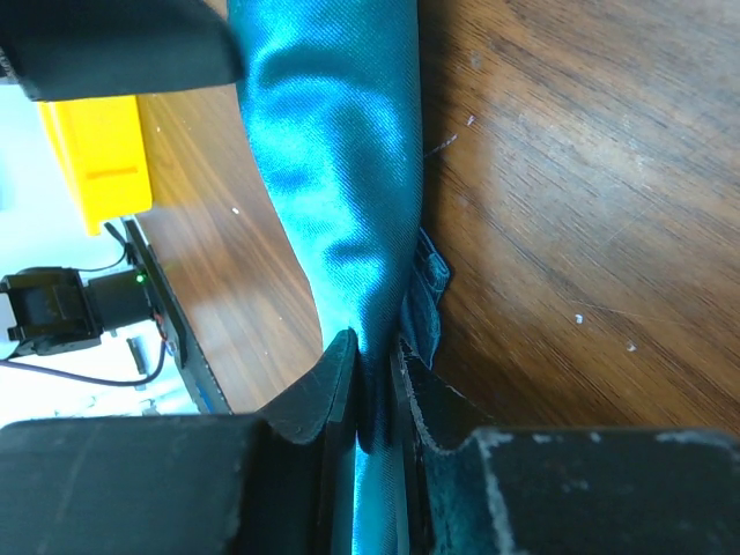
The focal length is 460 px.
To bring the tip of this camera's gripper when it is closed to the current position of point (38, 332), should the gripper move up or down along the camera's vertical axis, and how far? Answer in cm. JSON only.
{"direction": "down", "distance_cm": 2.8}

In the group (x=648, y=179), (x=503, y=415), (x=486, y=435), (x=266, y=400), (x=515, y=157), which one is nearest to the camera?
(x=486, y=435)

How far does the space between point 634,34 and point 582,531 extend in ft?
0.265

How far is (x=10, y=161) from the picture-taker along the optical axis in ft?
2.112

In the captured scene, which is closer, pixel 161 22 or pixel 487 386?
pixel 161 22

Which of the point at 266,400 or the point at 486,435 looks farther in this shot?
the point at 266,400

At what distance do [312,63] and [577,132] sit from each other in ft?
0.216

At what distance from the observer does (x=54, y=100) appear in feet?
0.404

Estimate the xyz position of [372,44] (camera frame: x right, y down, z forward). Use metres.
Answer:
(-0.002, -0.057, 0.107)

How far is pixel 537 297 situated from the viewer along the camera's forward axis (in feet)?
0.353

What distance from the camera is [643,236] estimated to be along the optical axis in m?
0.084

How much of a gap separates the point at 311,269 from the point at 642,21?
9.8 cm

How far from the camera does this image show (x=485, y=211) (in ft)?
0.371

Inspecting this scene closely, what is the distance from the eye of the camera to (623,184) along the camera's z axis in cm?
8.5

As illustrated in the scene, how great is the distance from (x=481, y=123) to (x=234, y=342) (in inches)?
11.16

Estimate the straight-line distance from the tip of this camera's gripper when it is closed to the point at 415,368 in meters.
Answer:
0.043

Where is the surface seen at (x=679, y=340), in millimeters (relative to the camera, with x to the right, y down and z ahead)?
(56, 10, 84)

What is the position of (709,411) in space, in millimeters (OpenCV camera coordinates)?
(61, 23, 83)

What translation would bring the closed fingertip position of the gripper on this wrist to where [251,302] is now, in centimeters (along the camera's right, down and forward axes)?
(-7.8, -0.7, 13.2)

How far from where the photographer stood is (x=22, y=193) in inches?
26.61

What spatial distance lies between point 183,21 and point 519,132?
76 mm

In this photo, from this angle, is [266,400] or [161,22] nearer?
[161,22]

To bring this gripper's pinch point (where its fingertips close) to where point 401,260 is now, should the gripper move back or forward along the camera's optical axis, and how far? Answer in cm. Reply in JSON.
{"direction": "back", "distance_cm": 2.7}

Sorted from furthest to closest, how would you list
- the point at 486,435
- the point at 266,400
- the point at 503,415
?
1. the point at 266,400
2. the point at 503,415
3. the point at 486,435

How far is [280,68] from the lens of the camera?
117 mm

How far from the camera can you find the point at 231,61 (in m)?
0.104

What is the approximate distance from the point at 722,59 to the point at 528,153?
37 millimetres
